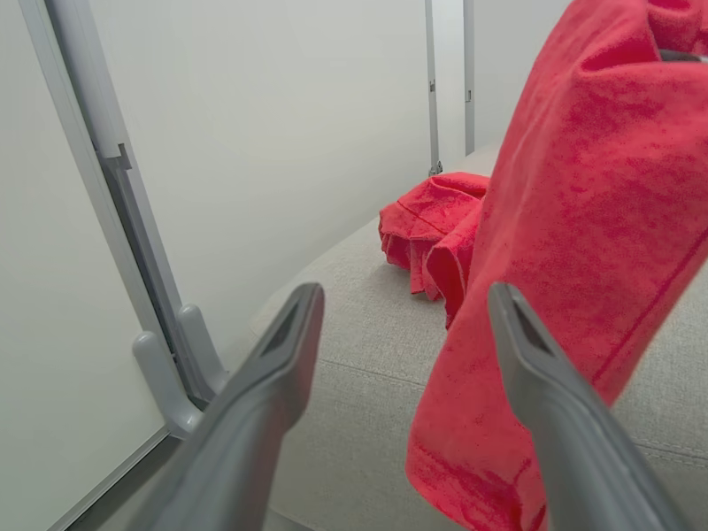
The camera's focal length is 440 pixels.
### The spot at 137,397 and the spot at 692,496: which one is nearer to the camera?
spot at 692,496

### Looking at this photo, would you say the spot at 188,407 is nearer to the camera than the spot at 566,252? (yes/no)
No

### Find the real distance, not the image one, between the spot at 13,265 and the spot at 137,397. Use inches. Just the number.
10.2

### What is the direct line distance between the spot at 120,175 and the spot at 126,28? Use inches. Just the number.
7.6

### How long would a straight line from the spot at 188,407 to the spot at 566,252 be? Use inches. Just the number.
29.5

